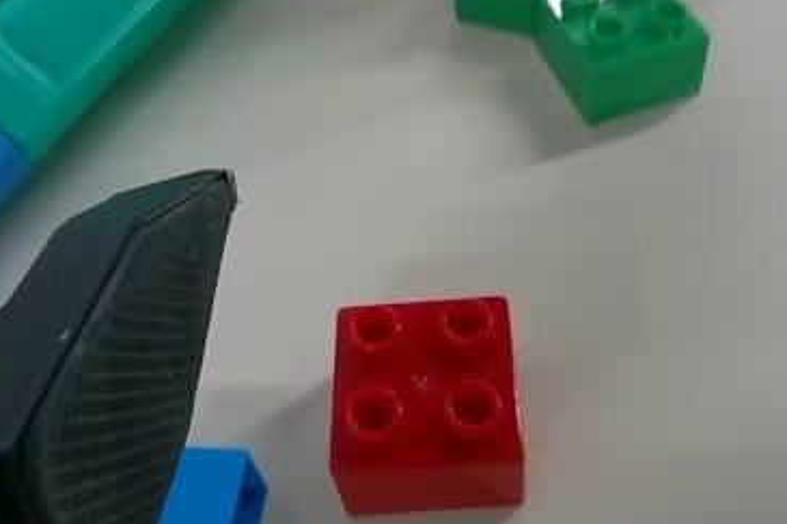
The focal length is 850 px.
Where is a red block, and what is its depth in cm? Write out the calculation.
Pixel: (430, 402)
Endpoints: (417, 302), (429, 509)
Apparent span = sqrt((429 - 417)^2 + (509 - 302)^2) = 207 px
Physical span ≈ 3.6 cm
Distance = focal length * physical span / apparent span = 850 * 3.6 / 207 = 14.8 cm
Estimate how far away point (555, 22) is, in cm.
22.5
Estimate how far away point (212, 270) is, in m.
0.095
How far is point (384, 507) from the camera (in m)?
0.149
